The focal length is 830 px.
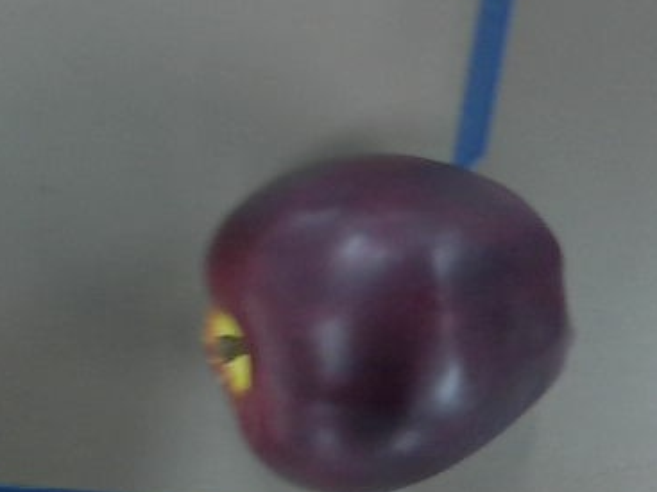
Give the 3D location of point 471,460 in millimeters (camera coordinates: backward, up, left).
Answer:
(-290, -74, -49)

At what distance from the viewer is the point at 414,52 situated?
0.855 feet

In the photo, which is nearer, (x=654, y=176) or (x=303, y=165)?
(x=303, y=165)

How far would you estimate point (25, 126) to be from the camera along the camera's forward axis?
24.5 centimetres

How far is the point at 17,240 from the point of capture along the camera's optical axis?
0.823ft

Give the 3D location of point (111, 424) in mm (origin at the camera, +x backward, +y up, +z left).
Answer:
(-267, -58, 70)

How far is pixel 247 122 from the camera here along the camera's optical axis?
25.6 cm

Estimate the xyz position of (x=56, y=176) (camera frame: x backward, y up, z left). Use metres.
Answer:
(-0.249, 0.021, 0.083)

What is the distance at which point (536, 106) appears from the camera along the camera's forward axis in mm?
271

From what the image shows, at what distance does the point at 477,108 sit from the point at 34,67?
0.452 ft

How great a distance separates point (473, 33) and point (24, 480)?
20.3 cm

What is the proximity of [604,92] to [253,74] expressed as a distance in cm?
11.5

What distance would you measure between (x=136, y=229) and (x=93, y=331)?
0.036m

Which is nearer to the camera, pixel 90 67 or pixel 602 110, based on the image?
pixel 90 67

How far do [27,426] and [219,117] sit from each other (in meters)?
0.116

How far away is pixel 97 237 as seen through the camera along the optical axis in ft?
0.836

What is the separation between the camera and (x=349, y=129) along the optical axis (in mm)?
262

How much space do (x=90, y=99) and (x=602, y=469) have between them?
0.709 feet

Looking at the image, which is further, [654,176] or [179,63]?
[654,176]

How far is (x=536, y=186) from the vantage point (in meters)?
0.276

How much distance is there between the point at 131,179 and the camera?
0.253 metres
